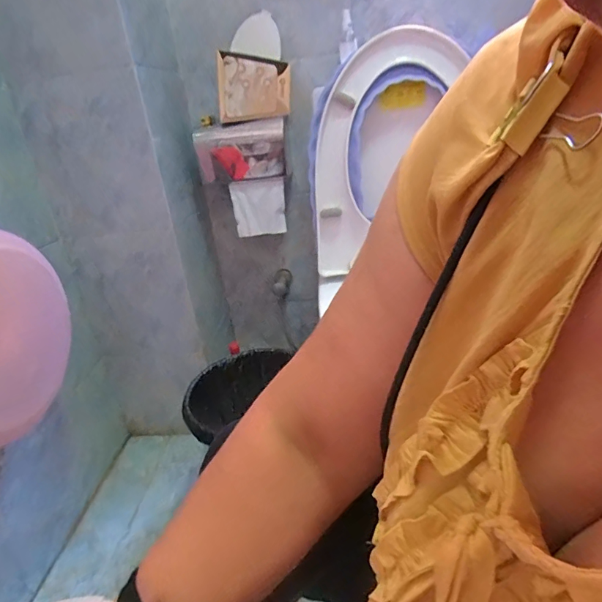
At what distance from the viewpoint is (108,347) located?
0.958 metres

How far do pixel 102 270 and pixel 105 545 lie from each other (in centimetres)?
56.6

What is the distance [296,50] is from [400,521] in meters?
1.001

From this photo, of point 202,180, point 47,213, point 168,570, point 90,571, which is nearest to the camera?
point 168,570

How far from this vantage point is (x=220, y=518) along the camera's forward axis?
29.2 cm

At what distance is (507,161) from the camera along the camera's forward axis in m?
0.178

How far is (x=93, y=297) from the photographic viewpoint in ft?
3.124

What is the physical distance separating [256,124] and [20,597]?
3.288 feet

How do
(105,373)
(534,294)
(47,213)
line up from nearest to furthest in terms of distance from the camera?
1. (534,294)
2. (47,213)
3. (105,373)

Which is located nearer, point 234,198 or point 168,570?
point 168,570

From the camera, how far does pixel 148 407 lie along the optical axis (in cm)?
106.1

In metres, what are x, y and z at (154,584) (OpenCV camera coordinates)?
(-0.098, 0.191, 0.288)

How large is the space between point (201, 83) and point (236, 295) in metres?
0.537

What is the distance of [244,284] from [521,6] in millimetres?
899

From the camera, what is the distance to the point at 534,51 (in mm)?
178

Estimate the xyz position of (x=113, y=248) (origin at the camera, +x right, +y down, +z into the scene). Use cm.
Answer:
(-41.9, -11.7, 95.3)

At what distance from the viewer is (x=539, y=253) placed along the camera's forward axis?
0.560ft

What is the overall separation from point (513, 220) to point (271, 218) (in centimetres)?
86.0

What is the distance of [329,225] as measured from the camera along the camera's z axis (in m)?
0.879

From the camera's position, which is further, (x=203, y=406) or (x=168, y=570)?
(x=203, y=406)

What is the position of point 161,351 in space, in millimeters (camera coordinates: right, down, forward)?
(-341, 123, 1044)

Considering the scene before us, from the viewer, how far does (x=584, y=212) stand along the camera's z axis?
0.166 meters

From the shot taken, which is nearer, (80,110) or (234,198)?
(80,110)
